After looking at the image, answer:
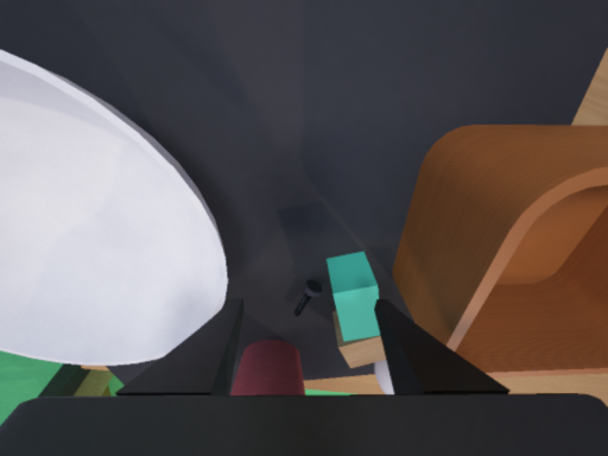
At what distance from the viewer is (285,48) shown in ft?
0.389

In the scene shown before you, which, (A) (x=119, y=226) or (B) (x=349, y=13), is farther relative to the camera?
(A) (x=119, y=226)

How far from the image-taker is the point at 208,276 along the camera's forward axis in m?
0.151

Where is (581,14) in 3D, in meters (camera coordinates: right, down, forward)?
(0.133, -0.102, 0.117)

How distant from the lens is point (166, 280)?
17.5 cm

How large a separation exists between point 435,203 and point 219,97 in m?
0.132

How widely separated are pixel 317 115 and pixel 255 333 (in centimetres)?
20.1

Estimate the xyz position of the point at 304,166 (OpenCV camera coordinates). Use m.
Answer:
(0.000, -0.038, 0.151)

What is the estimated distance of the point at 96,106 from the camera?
0.260ft

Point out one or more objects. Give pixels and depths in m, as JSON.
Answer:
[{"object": "bowl", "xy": [95, 229], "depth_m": 0.163}, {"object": "bin", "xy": [482, 230], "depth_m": 0.104}, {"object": "bolt", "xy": [311, 291], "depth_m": 0.190}, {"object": "block", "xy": [354, 295], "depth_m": 0.162}]

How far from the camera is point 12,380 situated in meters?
1.775

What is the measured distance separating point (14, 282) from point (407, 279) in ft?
0.845

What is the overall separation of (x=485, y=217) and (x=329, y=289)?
0.132 m

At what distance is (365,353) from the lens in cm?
20.1

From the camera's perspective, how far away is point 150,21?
11.1 centimetres

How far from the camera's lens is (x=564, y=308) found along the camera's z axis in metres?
0.188

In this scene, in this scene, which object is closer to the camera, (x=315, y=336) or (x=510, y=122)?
(x=510, y=122)

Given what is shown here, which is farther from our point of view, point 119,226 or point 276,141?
point 119,226
